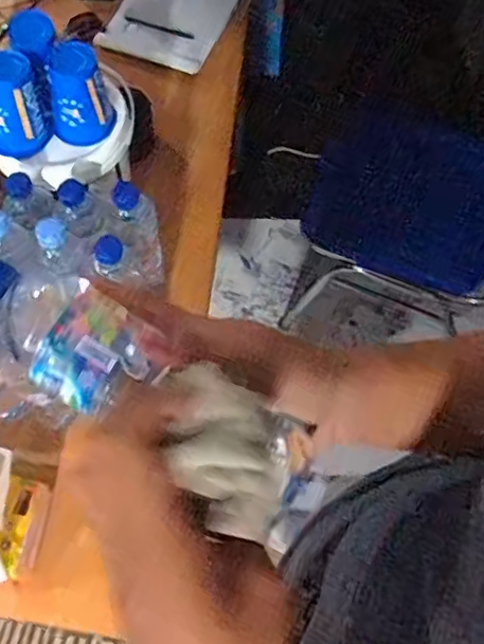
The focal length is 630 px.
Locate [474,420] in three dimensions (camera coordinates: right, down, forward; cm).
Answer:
(14.4, 5.8, 42.3)

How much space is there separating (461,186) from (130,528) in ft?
4.028

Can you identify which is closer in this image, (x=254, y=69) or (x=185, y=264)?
(x=185, y=264)

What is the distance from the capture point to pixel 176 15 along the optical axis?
1310 millimetres

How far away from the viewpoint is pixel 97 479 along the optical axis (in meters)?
0.322

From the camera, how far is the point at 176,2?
1309 millimetres

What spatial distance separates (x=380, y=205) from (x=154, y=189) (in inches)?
24.23

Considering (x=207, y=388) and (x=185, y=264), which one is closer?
(x=207, y=388)

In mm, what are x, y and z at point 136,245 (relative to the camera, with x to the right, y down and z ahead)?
(-138, -99, 804)

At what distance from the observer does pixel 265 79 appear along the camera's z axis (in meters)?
2.188

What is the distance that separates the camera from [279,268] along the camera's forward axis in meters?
1.934

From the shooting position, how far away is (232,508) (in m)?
0.299

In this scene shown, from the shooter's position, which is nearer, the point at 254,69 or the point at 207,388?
the point at 207,388

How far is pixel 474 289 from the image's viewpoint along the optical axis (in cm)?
144.5

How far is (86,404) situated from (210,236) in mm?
808

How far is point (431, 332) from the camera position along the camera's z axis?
1.844m

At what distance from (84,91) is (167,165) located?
364 millimetres

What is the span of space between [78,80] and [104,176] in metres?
0.147

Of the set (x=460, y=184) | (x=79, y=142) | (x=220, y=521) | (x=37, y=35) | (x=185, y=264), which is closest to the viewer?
(x=220, y=521)

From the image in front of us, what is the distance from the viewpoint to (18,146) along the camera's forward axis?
781 millimetres

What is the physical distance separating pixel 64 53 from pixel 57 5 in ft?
2.179

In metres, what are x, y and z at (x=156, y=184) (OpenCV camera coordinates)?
(-0.152, -0.245, 1.088)

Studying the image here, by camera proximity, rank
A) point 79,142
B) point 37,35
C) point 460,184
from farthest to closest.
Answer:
point 460,184
point 79,142
point 37,35
